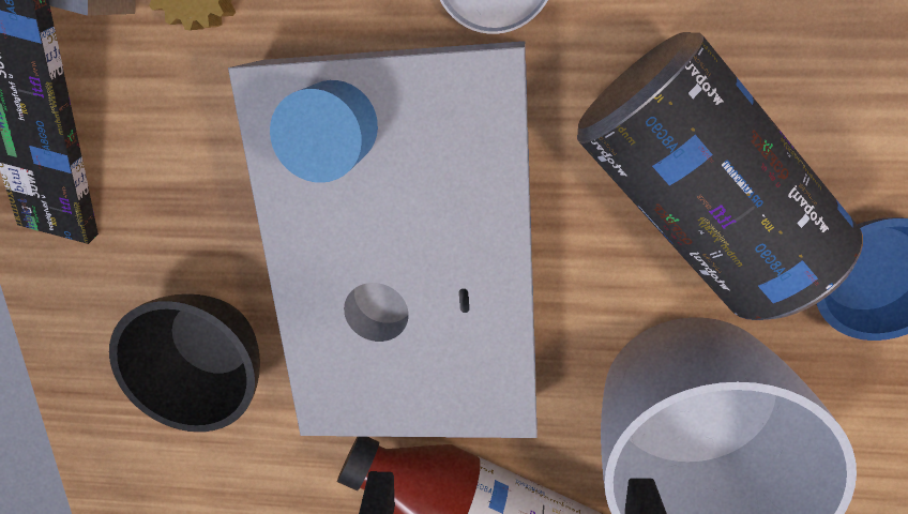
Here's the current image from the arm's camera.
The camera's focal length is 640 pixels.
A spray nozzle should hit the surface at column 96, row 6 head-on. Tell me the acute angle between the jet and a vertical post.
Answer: 90°
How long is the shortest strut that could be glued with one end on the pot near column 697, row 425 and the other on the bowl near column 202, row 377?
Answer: 0.19 meters
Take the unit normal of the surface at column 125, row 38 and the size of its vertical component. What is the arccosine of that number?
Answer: 0°
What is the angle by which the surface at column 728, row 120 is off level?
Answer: 32°
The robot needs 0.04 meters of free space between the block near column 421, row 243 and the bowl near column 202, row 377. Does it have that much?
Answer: Nope
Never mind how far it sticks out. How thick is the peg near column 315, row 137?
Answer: 0.04 meters
